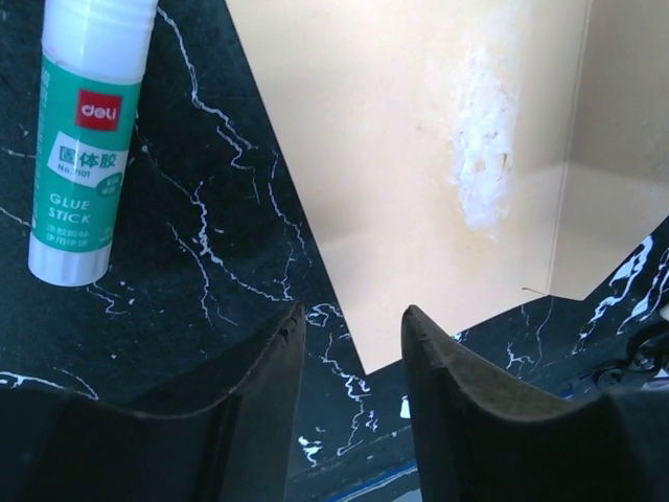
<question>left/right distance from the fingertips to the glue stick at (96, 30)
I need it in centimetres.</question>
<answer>5.0cm to the left</answer>
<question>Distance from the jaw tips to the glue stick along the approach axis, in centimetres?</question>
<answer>About 1.0cm</answer>
